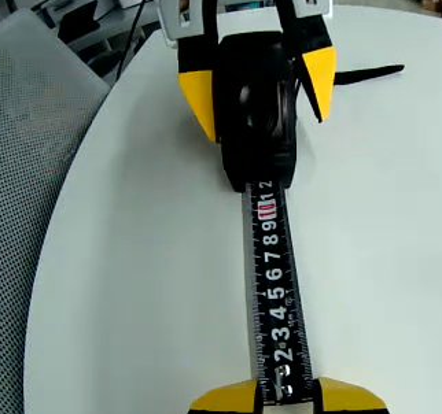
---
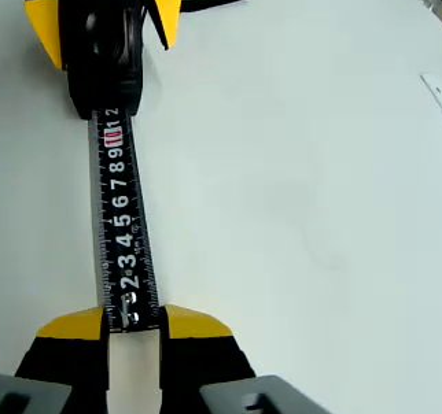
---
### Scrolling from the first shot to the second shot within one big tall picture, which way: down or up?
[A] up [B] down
B

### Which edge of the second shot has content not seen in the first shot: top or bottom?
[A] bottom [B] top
A

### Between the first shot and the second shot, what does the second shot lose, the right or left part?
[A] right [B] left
B

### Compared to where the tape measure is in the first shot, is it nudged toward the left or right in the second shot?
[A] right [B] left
B

